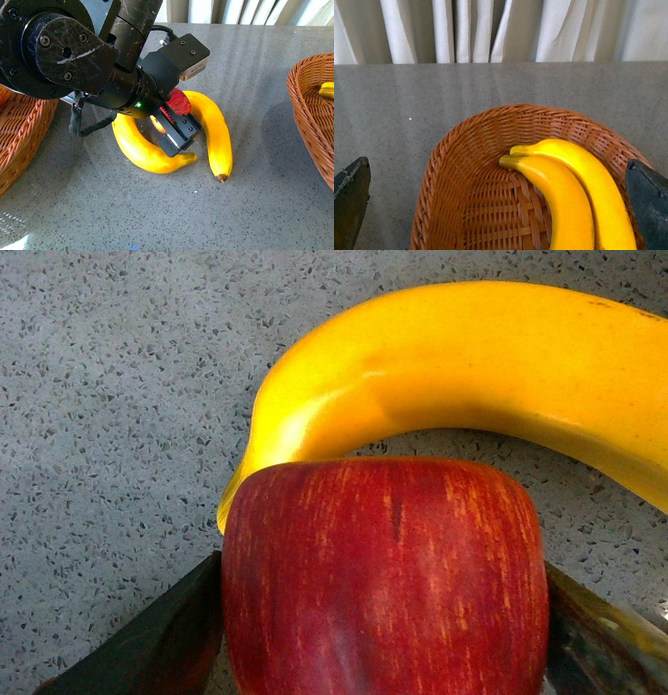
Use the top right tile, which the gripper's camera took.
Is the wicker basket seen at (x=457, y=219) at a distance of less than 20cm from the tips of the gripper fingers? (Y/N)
N.
